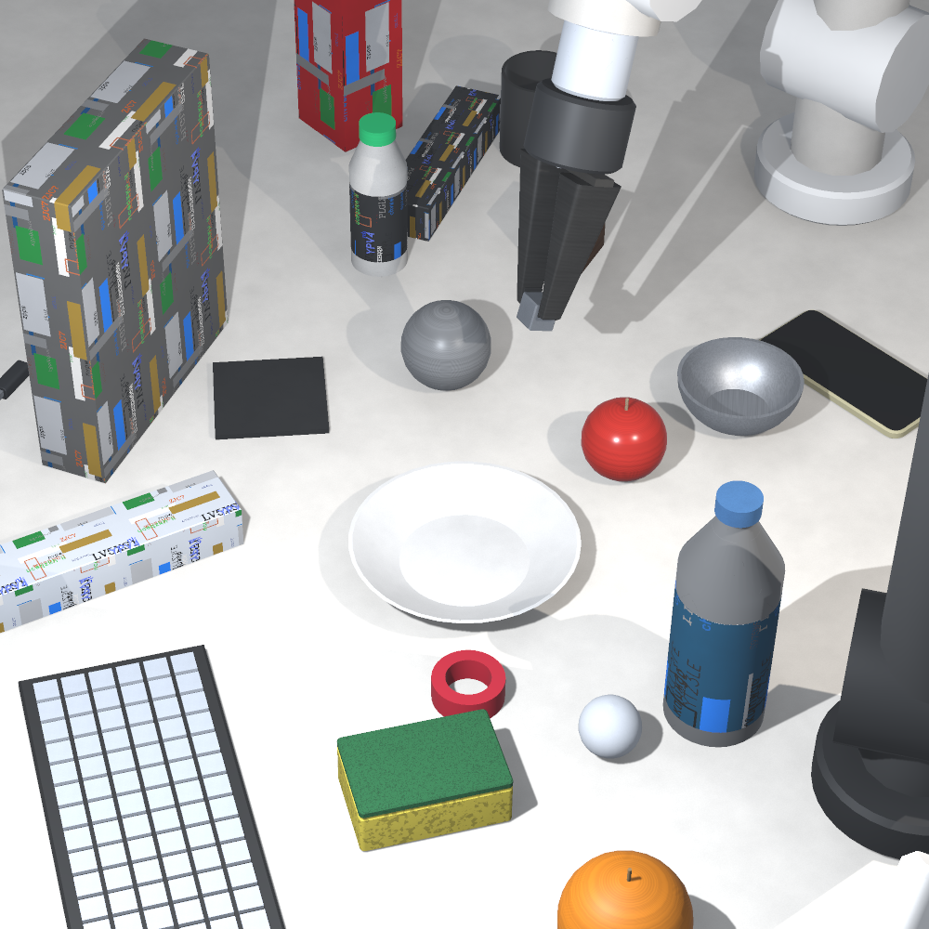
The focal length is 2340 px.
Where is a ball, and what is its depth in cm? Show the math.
Location: (446, 345)
Edge pixels: (446, 300), (446, 390)
Span in pixels = 390 − 300 = 90 px
Physical span ≈ 7.0 cm
Distance from the camera = focal length × physical span ÷ span in pixels = 2340 × 7.0 ÷ 90 = 182.0 cm
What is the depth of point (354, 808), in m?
1.510
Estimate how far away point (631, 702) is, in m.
1.572
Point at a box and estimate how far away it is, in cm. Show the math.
Location: (119, 257)
Edge pixels: (102, 83), (129, 452)
Span in pixels = √((129 − 102)² + (452 − 83)²) = 370 px
Physical span ≈ 28.3 cm
Distance from the camera = focal length × physical span ÷ span in pixels = 2340 × 28.3 ÷ 370 = 179.0 cm
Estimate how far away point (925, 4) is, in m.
2.303
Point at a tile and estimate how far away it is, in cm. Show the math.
Location: (269, 398)
Edge pixels: (214, 401), (325, 394)
Span in pixels = √((325 − 214)² + (401 − 394)²) = 111 px
Physical span ≈ 8.7 cm
Distance from the camera = focal length × physical span ÷ span in pixels = 2340 × 8.7 ÷ 111 = 183.4 cm
